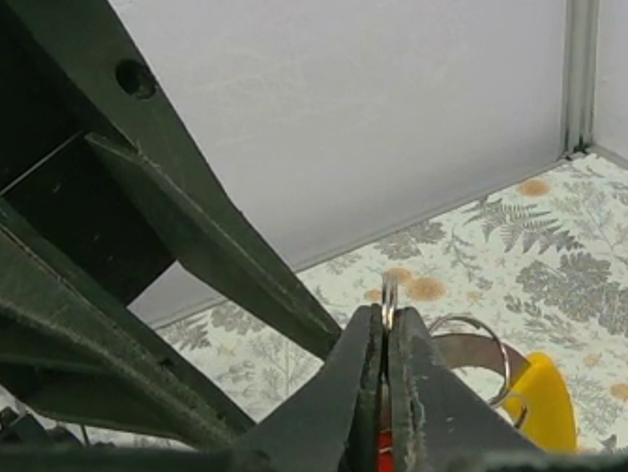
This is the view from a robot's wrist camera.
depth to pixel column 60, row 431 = 50.0 centimeters
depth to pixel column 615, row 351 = 66.2 centimeters
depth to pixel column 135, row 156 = 16.8 centimeters
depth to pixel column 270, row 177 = 85.2 centimeters
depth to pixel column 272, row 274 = 16.5 centimeters
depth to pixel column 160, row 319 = 82.5 centimeters
